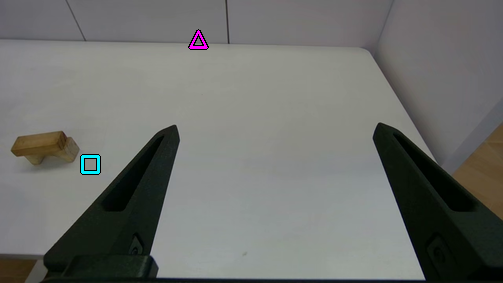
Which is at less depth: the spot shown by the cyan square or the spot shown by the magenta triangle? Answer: spot shown by the cyan square
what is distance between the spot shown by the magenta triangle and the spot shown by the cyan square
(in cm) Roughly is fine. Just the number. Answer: 42
